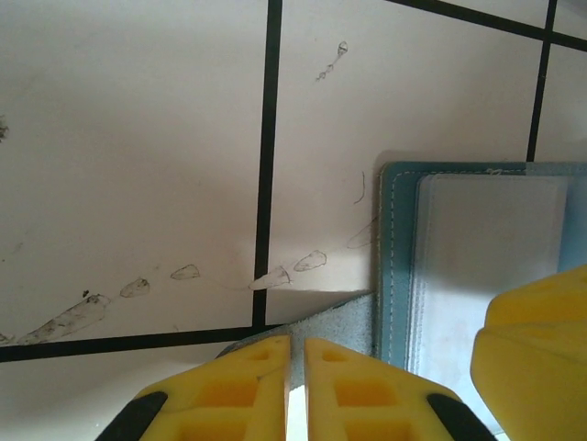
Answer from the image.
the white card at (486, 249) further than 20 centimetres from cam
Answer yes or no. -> No.
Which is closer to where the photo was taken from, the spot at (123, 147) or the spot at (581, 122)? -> spot at (123, 147)
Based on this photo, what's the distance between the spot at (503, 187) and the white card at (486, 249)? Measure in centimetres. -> 2.2
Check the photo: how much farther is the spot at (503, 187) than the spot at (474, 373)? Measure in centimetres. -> 4.0
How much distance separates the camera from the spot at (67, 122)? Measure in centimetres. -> 8.3
